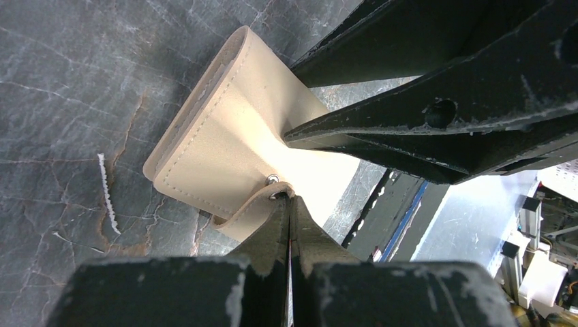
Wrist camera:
Prompt: quick q: the surface at x=209, y=24 farther from cam than the surface at x=382, y=191? Return JSON.
Response: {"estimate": false}

Prompt: Say the depth of the surface at x=191, y=183. (Unit: mm) Return JSON.
Response: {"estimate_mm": 116}

Prompt: Between the surface at x=432, y=34 and the surface at x=499, y=214, which is nearer the lens? Return JSON.
Response: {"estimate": "surface at x=432, y=34"}

Prompt: How far is the surface at x=382, y=191 away from the surface at x=432, y=34? (Unit: mm) Return JSON.
Response: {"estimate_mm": 153}

Prompt: how far away is the surface at x=208, y=190 from the camera in this shot
(Unit: mm) Return JSON.
Response: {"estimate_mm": 122}

Prompt: camera to the surface at x=377, y=158 distance pls
(Unit: mm) Return JSON.
Response: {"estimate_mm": 137}

Prompt: dist the surface at x=499, y=214 to the surface at x=191, y=183? (Unit: mm) Return JSON.
Response: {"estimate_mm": 583}

